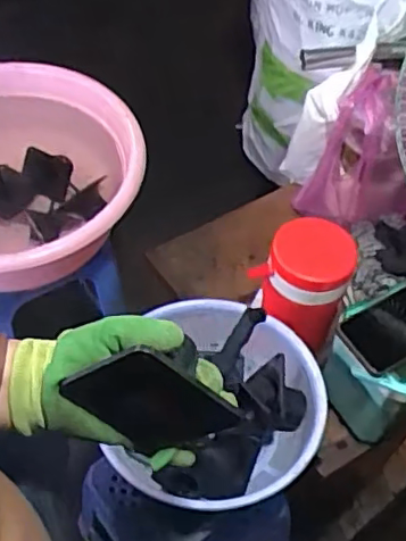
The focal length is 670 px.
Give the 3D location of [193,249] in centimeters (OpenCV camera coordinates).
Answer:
(-1.5, -3.4, 109.3)

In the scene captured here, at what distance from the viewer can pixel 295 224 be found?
84.6cm

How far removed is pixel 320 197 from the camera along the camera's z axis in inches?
43.41

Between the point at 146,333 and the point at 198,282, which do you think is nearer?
the point at 146,333

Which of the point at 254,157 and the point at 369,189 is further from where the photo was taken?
the point at 254,157

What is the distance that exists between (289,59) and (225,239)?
19.37 inches

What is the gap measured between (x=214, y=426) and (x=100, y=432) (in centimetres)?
8.8

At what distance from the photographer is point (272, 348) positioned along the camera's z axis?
836 mm

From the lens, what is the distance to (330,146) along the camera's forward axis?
106.7 cm

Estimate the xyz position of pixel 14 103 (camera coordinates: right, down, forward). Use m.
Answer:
(-0.327, -0.288, 1.164)

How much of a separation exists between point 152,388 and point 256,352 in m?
0.453

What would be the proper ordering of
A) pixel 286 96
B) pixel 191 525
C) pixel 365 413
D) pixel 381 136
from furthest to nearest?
pixel 286 96
pixel 381 136
pixel 365 413
pixel 191 525

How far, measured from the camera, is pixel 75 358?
0.437 m

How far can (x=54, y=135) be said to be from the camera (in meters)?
1.155

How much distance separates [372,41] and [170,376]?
0.809m

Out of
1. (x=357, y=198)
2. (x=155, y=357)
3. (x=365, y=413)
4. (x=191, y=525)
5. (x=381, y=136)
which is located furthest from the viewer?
(x=357, y=198)

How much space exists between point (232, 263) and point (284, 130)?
0.510 m

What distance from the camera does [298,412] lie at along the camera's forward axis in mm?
795

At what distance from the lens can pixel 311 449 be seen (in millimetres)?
722

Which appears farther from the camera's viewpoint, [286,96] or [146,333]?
[286,96]

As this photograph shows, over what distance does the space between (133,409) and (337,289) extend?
0.437m

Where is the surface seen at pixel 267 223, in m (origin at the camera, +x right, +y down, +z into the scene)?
(0.103, -0.075, 1.097)

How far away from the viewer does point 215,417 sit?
0.427m
